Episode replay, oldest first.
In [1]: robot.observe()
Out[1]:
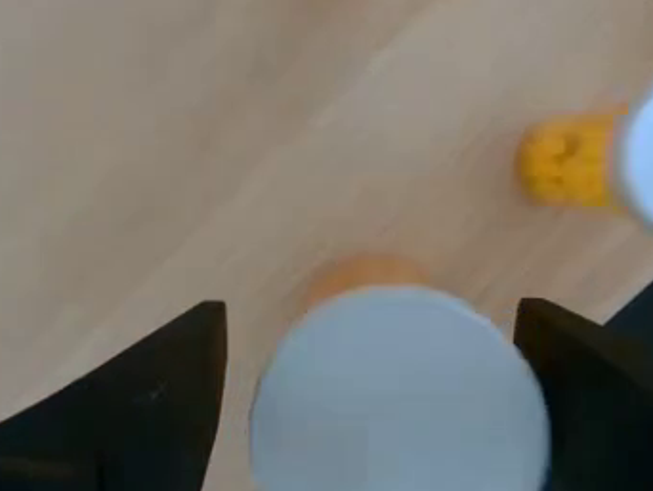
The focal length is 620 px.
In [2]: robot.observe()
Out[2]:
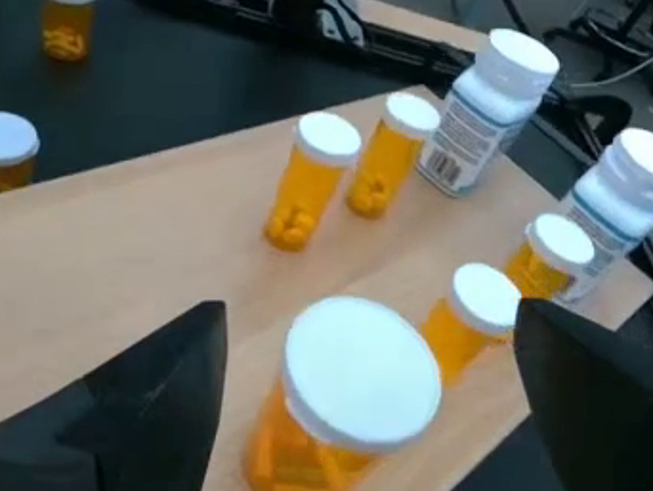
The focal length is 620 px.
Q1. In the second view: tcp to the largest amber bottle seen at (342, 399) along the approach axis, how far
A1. Something like 3.5 cm.

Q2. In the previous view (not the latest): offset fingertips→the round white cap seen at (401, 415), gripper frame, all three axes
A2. You'd move 0.3 cm right, 0.4 cm down and 2.1 cm back.

